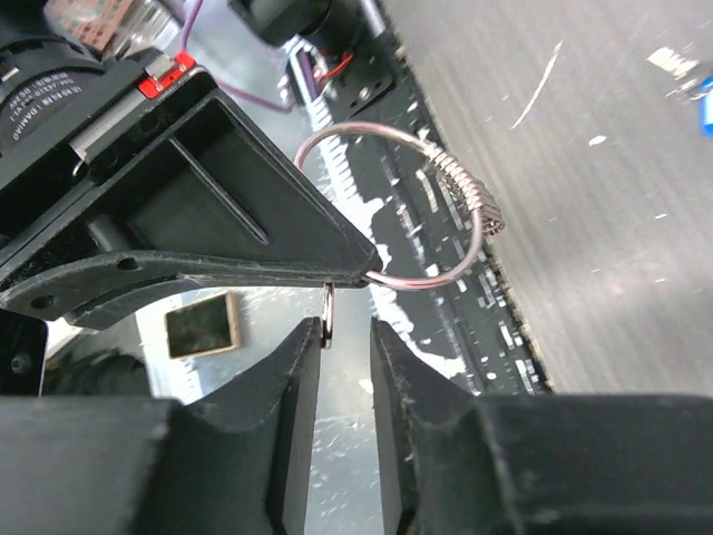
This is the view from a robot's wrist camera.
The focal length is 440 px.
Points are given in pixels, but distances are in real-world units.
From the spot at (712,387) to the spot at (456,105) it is 31.8 cm.
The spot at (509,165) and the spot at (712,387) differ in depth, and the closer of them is the spot at (712,387).
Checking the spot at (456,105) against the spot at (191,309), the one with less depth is the spot at (456,105).
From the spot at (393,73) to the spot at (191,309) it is 42.8 cm.
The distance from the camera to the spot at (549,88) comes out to 38.3 cm.
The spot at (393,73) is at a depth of 47.4 cm.
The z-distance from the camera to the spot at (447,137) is 43.8 cm.
